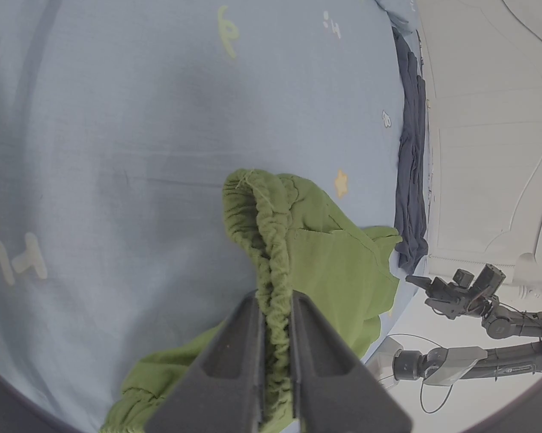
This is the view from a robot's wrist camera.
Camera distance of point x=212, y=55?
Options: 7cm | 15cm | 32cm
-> 15cm
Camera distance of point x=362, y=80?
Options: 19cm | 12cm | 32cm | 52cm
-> 32cm
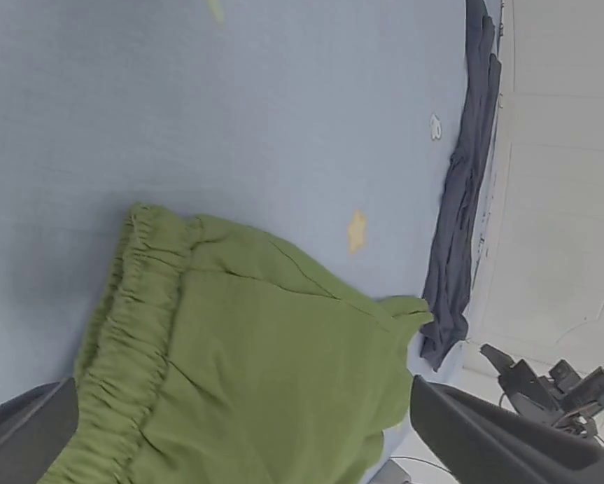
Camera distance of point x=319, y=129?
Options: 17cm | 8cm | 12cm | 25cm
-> 25cm
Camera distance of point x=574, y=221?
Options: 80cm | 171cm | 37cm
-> 80cm
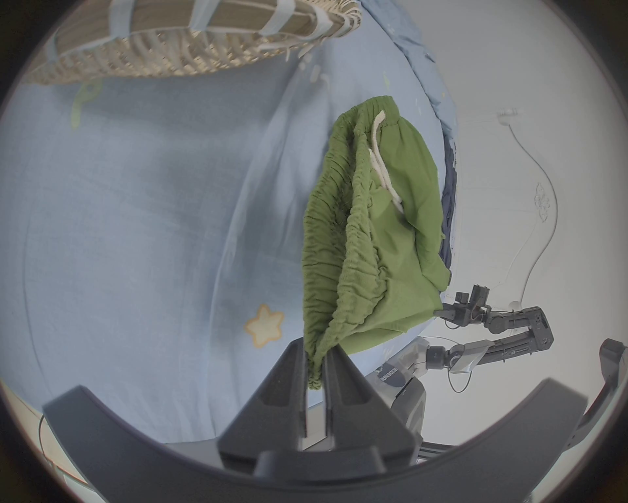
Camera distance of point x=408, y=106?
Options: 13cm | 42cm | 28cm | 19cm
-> 28cm
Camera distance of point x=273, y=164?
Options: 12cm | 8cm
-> 12cm
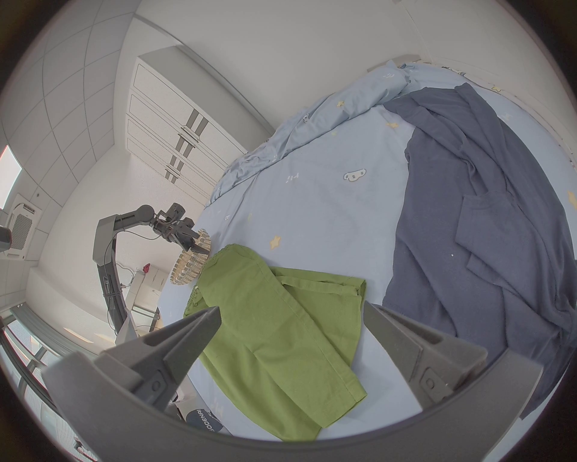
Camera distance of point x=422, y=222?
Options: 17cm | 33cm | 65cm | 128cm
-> 17cm
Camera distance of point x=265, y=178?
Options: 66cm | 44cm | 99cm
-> 66cm
